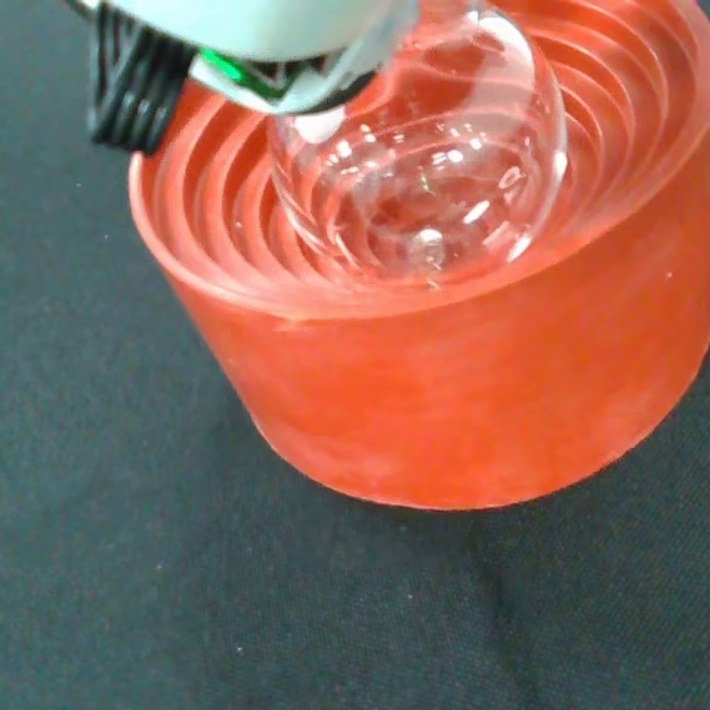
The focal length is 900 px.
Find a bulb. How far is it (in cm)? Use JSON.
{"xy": [420, 184], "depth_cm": 14.4}
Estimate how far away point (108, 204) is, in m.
0.237
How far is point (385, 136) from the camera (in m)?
0.144
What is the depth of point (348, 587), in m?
0.147
